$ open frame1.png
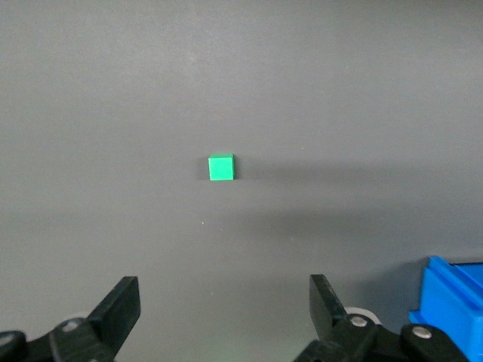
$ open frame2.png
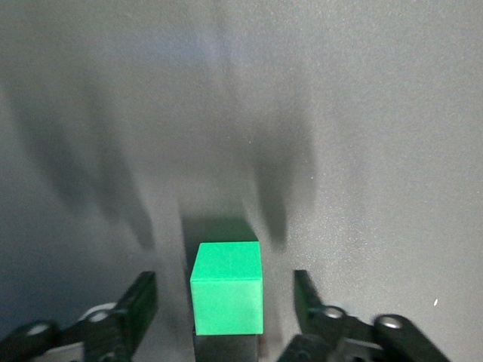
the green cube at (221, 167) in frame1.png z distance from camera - 456 millimetres.
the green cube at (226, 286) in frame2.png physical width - 33 millimetres.
